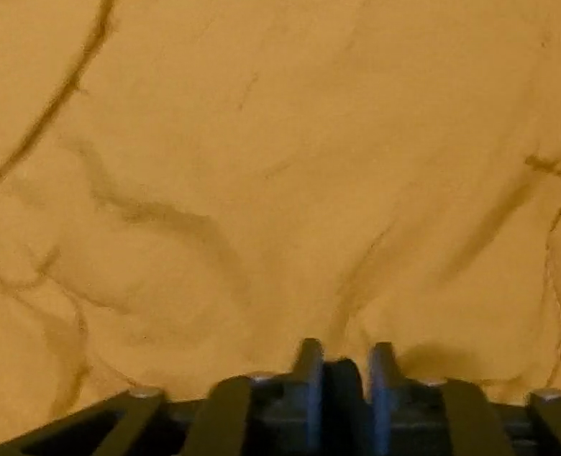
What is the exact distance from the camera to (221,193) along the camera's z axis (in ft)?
0.917

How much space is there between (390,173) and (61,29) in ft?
1.114

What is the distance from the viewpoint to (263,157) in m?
0.281

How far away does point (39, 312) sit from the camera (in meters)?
0.283

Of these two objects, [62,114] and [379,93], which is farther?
[62,114]

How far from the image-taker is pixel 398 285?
0.733 feet

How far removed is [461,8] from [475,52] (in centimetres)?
3.9

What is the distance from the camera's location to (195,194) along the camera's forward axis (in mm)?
285

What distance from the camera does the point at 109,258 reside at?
0.283m

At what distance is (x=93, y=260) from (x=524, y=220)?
224 mm

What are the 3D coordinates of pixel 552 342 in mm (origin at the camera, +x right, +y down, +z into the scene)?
(106, 46, 188)

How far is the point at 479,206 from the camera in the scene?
0.225 metres

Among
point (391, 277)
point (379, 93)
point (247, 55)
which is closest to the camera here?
point (391, 277)

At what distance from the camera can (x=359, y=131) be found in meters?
0.267

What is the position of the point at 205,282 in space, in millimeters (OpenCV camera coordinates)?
(-37, 26, 257)

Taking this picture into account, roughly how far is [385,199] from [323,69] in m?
0.097

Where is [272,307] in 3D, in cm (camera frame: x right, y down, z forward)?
(-0.4, 3.6, 23.9)

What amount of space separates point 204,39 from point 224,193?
13.1 cm

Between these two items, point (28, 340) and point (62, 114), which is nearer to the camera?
point (28, 340)

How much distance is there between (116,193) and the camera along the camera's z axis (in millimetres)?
307

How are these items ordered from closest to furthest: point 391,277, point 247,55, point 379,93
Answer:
1. point 391,277
2. point 379,93
3. point 247,55

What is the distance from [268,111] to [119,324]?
0.140 m
